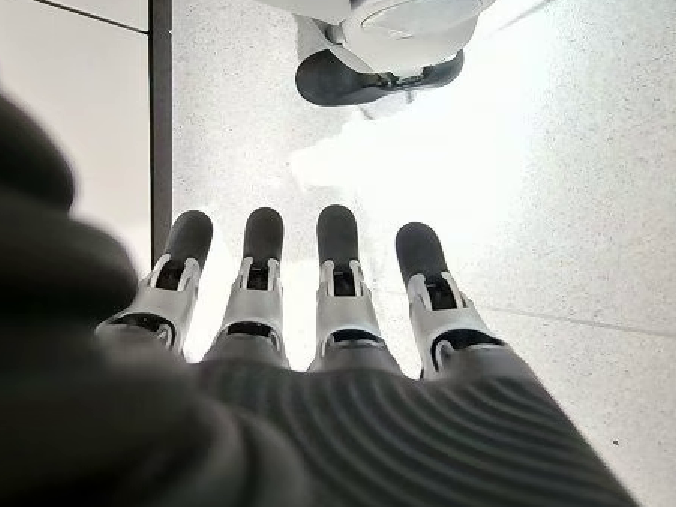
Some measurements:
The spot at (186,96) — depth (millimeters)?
About 581 millimeters.

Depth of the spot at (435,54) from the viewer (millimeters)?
About 302 millimeters.

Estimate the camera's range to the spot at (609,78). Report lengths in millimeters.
About 515 millimeters.

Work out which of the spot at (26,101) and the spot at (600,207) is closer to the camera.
The spot at (26,101).

